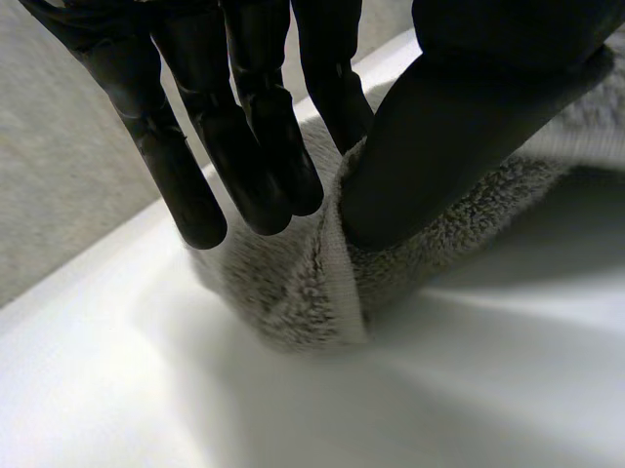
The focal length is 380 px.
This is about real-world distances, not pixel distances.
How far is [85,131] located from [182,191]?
48.7 centimetres

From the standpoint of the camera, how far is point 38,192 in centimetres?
48.4

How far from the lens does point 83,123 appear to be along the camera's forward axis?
1.663ft

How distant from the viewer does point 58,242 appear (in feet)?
1.646

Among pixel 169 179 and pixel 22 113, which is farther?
pixel 22 113

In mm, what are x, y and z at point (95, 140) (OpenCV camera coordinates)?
(-297, -132, 518)

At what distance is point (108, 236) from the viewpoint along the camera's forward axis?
51.3 cm

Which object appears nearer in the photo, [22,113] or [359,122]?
[359,122]

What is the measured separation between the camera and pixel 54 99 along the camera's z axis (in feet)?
1.586

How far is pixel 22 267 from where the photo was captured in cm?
48.1

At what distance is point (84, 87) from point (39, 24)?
0.079 m

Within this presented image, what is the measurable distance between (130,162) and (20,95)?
14.3 centimetres

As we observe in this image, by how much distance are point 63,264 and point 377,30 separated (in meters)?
0.746

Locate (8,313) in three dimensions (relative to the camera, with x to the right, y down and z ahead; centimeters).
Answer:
(-33.2, 8.3, 41.4)

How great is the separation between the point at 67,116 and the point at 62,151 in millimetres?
47

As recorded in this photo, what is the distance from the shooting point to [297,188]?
0.138 metres

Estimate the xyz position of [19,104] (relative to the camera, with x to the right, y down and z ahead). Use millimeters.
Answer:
(-358, -162, 463)

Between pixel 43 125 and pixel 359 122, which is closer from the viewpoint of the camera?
pixel 359 122

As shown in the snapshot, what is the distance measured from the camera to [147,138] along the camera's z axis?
0.117m

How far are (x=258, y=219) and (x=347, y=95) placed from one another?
6.1cm

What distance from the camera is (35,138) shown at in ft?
1.563
